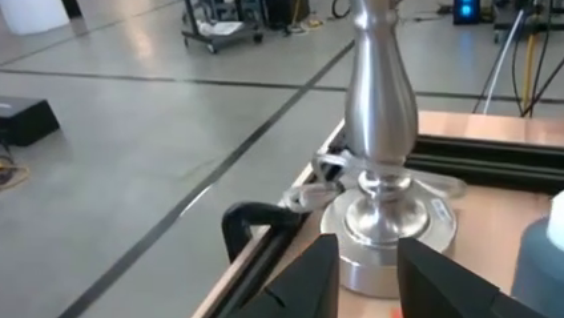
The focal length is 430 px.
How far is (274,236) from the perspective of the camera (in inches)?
16.73

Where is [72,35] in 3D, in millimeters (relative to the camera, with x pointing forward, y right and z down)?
(5111, -2313, -1371)

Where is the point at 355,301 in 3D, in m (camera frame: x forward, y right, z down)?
(0.355, 0.063, 0.120)

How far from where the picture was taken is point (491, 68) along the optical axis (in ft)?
9.279

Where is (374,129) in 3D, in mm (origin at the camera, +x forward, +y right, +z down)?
(322, 70, -22)

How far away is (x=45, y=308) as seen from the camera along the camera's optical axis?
1.603 meters

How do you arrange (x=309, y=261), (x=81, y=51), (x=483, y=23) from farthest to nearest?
(x=81, y=51) → (x=483, y=23) → (x=309, y=261)

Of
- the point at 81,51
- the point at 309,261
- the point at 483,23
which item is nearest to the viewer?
the point at 309,261

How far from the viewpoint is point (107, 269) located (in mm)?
1724

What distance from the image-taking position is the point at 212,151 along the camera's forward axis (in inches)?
95.57

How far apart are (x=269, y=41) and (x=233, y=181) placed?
7.297 ft

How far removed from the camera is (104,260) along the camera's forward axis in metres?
1.776

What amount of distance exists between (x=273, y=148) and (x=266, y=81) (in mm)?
988

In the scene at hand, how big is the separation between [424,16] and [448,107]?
196.0 centimetres

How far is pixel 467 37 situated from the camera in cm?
340.2

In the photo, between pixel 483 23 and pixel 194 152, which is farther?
pixel 483 23

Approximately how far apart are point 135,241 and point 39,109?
155.5 centimetres

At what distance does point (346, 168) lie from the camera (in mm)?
344

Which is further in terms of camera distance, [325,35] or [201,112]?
[325,35]

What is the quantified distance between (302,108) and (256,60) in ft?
3.528

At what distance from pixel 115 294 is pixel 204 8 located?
3.179 m

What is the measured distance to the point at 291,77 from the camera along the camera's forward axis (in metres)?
3.185

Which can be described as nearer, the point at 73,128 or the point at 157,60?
the point at 73,128
